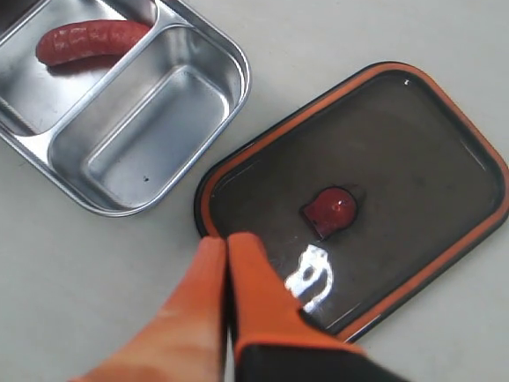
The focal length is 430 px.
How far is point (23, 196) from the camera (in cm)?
34.2
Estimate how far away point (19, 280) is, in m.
0.324
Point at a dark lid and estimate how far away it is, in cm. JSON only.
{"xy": [412, 148], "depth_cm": 35.3}
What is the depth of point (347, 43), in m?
0.383
